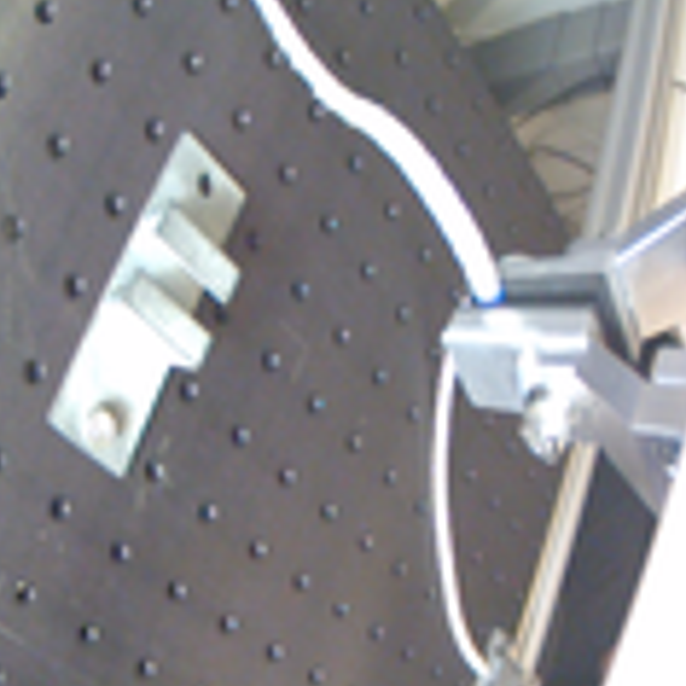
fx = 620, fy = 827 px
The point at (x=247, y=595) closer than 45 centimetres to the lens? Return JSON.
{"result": true}
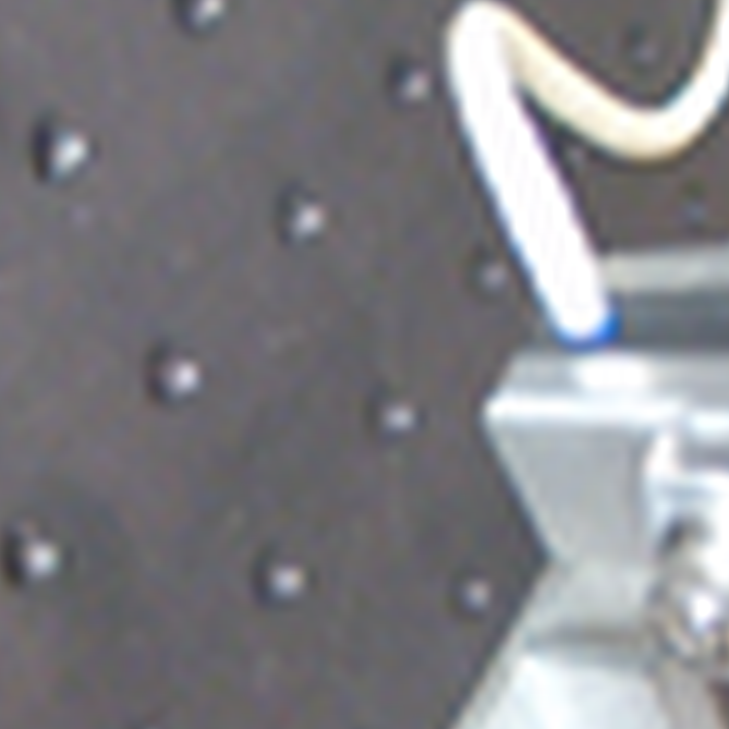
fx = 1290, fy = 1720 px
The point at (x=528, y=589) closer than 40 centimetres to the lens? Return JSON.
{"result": true}
